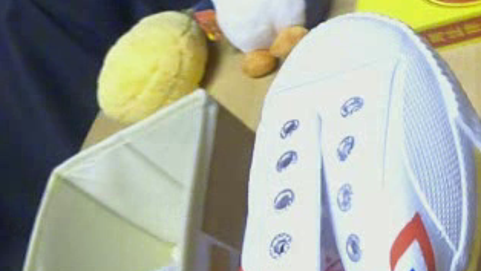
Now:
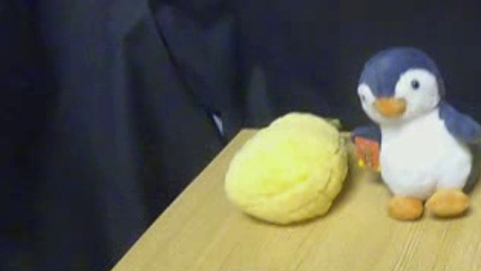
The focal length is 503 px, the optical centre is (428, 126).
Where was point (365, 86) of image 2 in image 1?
out of view
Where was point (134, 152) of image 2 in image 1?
[53, 117]
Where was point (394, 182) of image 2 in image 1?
[238, 41]
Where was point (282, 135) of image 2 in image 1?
[130, 37]
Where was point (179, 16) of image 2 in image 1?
out of view
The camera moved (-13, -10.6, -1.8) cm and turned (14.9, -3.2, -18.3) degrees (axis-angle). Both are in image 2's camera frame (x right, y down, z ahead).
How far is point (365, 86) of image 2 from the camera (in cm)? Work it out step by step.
In image 1: out of view, so can't triangulate
Depth by eye: about 59.6 cm
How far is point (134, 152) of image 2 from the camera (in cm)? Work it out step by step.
In image 1: (53, 117)
Lens distortion: too large to triangulate
Depth by eye: about 99.8 cm
